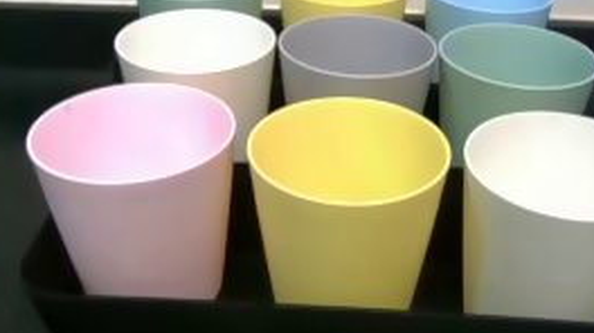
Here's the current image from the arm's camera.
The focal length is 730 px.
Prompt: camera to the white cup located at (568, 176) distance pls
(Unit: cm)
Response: Maybe 29.8 cm.

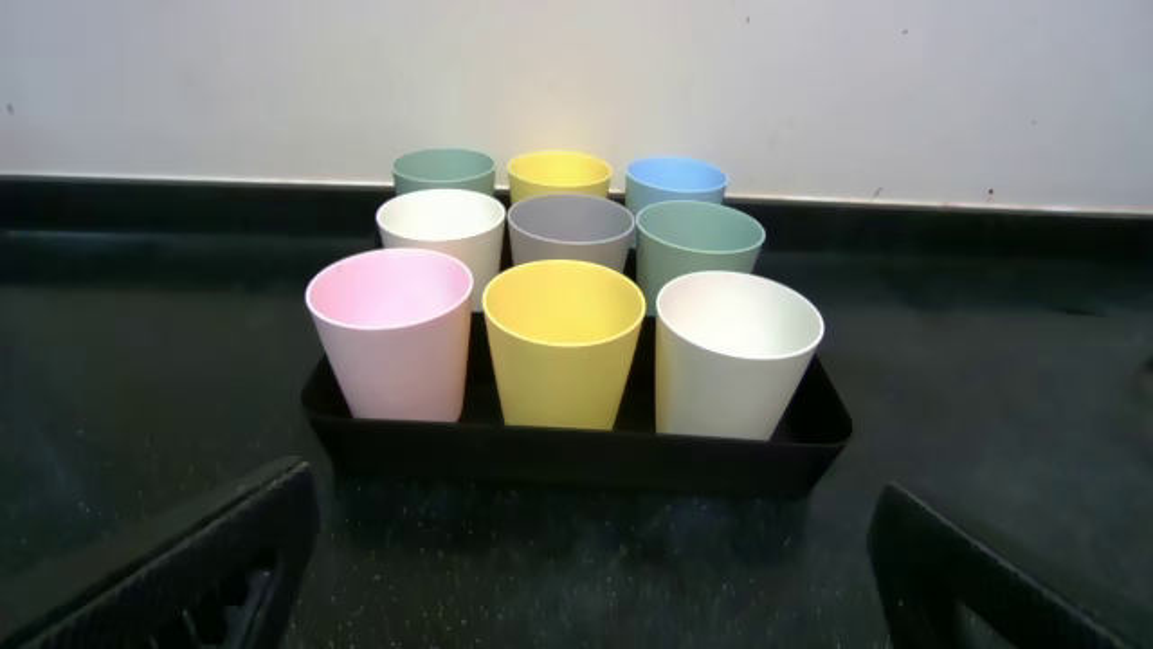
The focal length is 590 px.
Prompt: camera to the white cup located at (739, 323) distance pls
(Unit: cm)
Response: Maybe 29.8 cm.

